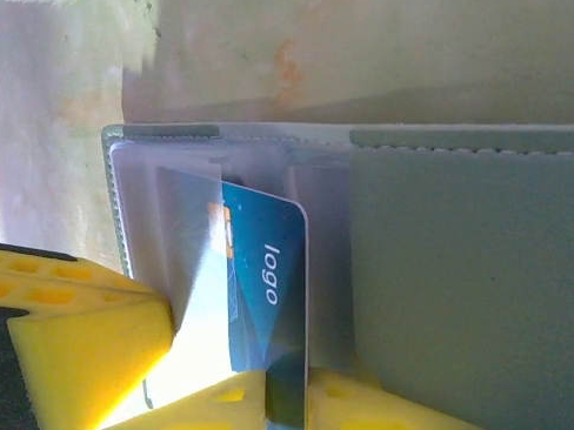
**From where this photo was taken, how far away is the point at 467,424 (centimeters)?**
6.7

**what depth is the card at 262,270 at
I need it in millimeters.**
87

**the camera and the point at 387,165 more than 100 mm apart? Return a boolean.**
false

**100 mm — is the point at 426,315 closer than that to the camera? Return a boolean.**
true

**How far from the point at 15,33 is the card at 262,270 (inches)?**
7.6

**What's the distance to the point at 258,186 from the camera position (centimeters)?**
9.0

